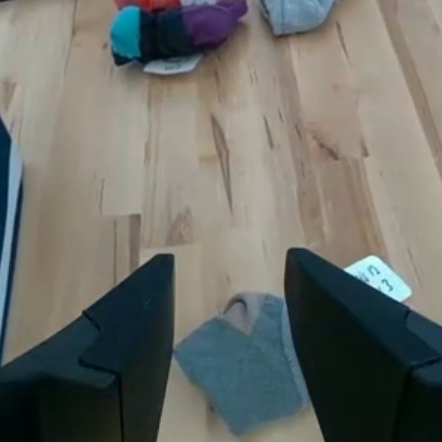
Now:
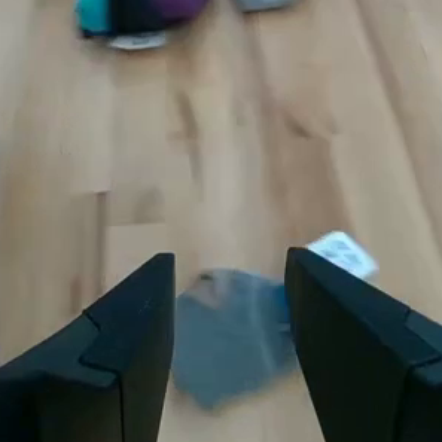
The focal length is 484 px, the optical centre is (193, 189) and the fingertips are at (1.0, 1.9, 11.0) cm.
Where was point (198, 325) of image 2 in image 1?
[230, 348]
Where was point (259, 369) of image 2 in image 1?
[292, 394]
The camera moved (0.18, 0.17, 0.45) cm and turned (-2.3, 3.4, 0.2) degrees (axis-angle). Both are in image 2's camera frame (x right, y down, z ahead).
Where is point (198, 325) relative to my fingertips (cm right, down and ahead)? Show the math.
In image 1: (230, 348)
Lens distortion: small
With the camera's turn undone = (230, 348) rotated by (2.3, -3.4, -0.2) degrees = (201, 326)
Disparity in x = 201 - 198 = 3 px, too small to triangulate
Depth by eye ≈ 31.1 cm
Right of the camera = (x - centre x) · depth / focal length = (198 - 193) · 31.1 / 484 = 0.3 cm
Down from the camera = (y - centre y) · depth / focal length = (325 - 189) · 31.1 / 484 = 8.7 cm
Offset = (right, down, depth) - fingertips = (0.3, 8.7, 31.1) - (1.0, 1.9, 11.0) = (-0.7, 6.8, 20.1) cm
Between the fingers? no
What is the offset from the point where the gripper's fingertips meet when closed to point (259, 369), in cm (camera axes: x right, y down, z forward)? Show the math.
In image 1: (292, 394)
Lens distortion: small
With the camera's turn undone = (292, 394) rotated by (2.3, -3.4, -0.2) degrees = (262, 369)
Disparity in x = 262 - 259 = 3 px, too small to triangulate
Depth by eye ≈ 29.8 cm
Right of the camera = (x - centre x) · depth / focal length = (259 - 193) · 29.8 / 484 = 4.1 cm
Down from the camera = (y - centre y) · depth / focal length = (369 - 189) · 29.8 / 484 = 11.1 cm
Offset = (right, down, depth) - fingertips = (4.1, 11.1, 29.8) - (1.0, 1.9, 11.0) = (3.1, 9.2, 18.8) cm
Between the fingers? no
